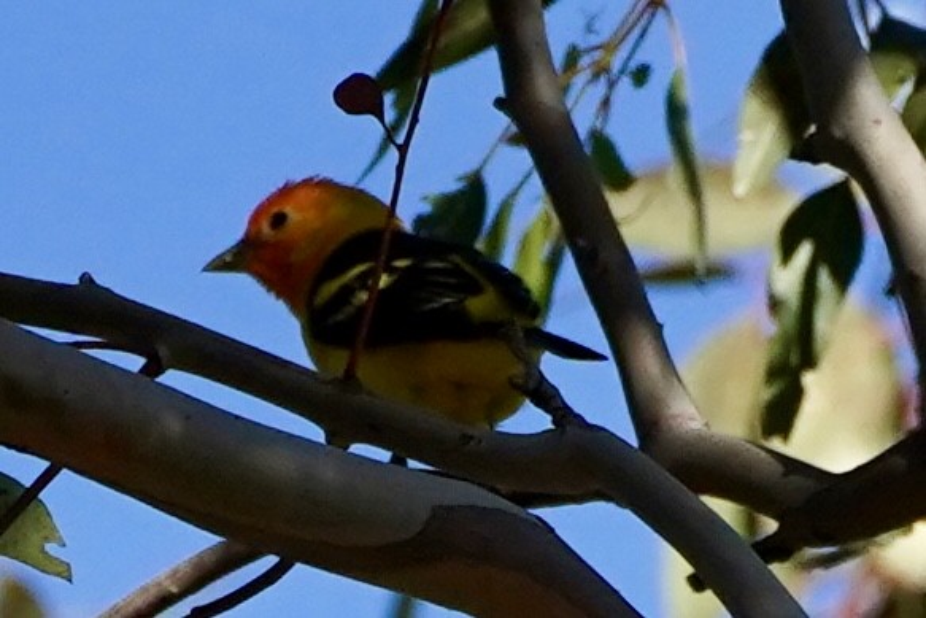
Measure the width of the bird from the image. Answer in mm. A rough figure will do.
61mm.
Actual length of the green leaf at (809, 296), please. Answer in mm. A rough figure will do.
88mm.
Range to the green leaf at (809, 296) (mm)? A rough figure will do.
1065mm.
